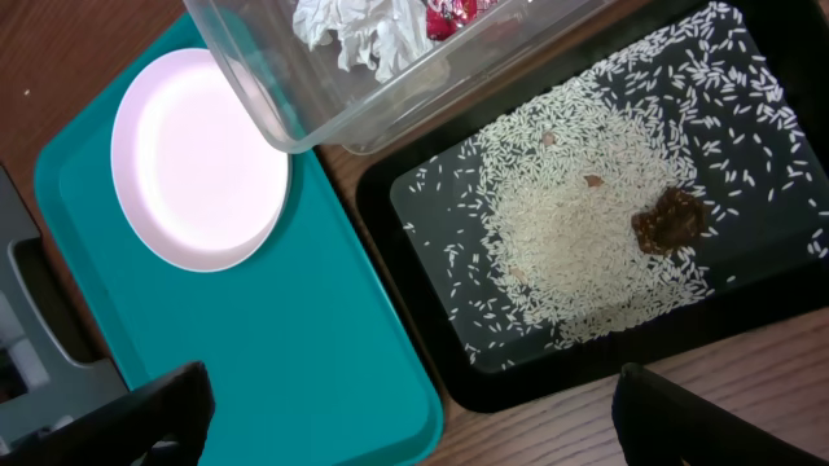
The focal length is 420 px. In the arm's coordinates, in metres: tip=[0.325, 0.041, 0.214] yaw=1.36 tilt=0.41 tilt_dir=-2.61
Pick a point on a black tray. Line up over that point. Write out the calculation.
Black tray: at (790, 220)
Spot straight below the gripper: (497, 242)
Gap right in the picture ~ 0.171 m
Gap up in the picture ~ 0.021 m
Picture right, in the arm's axes = (cos(yaw), sin(yaw)) = (cos(1.36), sin(1.36)) = (0.209, 0.978)
Picture up, in the arm's axes = (-sin(yaw), cos(yaw)) = (-0.978, 0.209)
Move = gap right * picture right + gap up * picture up = 0.171 * (0.209, 0.978) + 0.021 * (-0.978, 0.209) = (0.015, 0.172) m
New position = tip + move = (0.325, 0.041) + (0.015, 0.172) = (0.340, 0.213) m
Length of the move = sqrt(0.015**2 + 0.172**2) = 0.173 m
Lined up before moving (within 0.02 m)? 0.173 >= 0.02, so no
